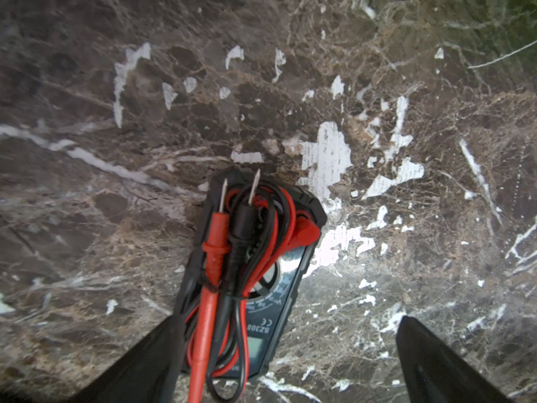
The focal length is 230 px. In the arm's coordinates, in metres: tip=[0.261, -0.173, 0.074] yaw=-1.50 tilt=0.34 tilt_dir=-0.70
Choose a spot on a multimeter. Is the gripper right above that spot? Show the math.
Multimeter: at (255, 313)
Where the gripper would land: (276, 282)
Offset right in the picture ≈ -0.012 m
Offset up in the picture ≈ -0.018 m
Picture right, in the arm's axes = (cos(yaw), sin(yaw)) = (cos(-1.50), sin(-1.50)) = (0.071, -0.997)
Picture up, in the arm's axes = (-sin(yaw), cos(yaw)) = (0.997, 0.071)
Move = offset right × picture right + offset up × picture up = -0.012 × (0.071, -0.997) + (-0.018) × (0.997, 0.071) = (-0.019, 0.011) m
Target = tip + move = (0.261, -0.173) + (-0.019, 0.011) = (0.242, -0.162) m
Distance to move = √((-0.019)² + 0.011²) = 0.022 m
Lined up (within 0.02 m)? 0.022 ≥ 0.02, so no
